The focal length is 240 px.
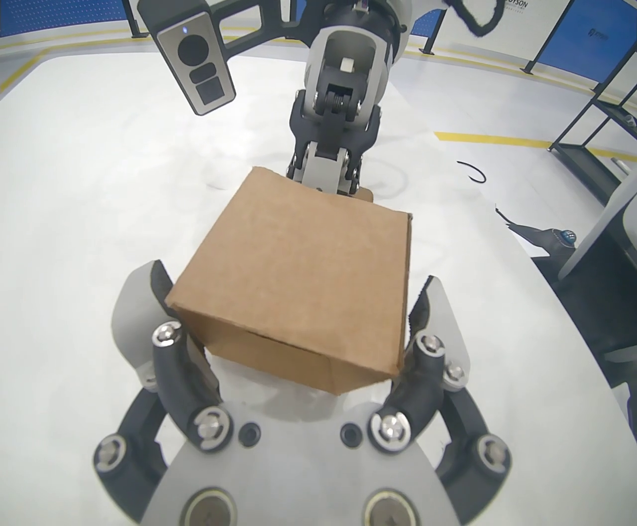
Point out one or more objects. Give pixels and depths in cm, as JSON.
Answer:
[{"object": "carton", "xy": [298, 279], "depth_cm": 8.7}]

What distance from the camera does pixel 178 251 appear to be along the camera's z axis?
0.178 meters

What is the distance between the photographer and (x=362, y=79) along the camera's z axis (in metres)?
0.116

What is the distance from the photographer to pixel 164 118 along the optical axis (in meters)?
0.269

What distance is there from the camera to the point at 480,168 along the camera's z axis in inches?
53.91

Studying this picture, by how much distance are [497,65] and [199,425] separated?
434.1 cm

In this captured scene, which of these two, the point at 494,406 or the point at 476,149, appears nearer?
the point at 494,406

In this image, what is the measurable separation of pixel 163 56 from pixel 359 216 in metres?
0.140

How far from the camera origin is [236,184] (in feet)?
0.742

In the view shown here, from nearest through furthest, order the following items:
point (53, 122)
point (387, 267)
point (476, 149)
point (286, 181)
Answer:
point (387, 267) < point (286, 181) < point (53, 122) < point (476, 149)

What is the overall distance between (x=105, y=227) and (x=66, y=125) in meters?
0.180

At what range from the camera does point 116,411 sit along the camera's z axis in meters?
0.121

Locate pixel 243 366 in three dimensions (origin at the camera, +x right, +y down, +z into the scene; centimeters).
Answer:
(-3.7, 5.9, 14.2)

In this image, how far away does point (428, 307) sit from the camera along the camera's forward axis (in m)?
0.096

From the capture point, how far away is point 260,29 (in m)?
0.154

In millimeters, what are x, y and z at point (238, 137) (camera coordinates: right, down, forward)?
(-75, -147, 266)

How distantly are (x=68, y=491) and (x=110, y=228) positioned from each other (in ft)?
0.547

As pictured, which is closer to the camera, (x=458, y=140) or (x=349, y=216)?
(x=349, y=216)
